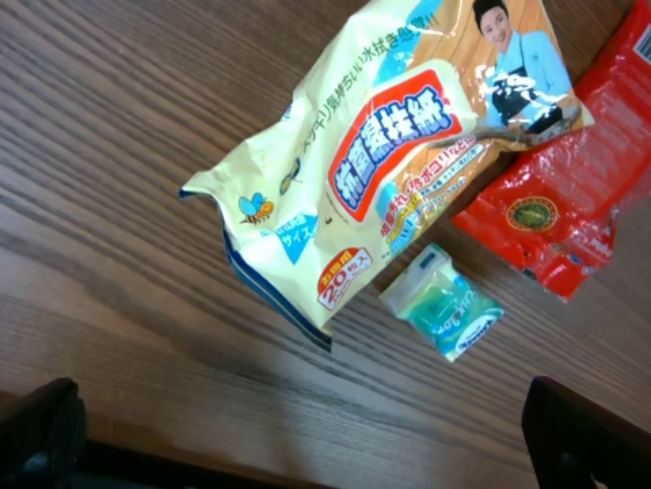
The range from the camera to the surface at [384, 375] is 13.1 in.
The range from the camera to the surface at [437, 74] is 8.3 in.
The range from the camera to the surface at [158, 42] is 8.1 in.
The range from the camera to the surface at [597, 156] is 10.4 in.
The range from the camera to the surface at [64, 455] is 3.4 in.
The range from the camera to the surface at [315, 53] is 9.0 in.
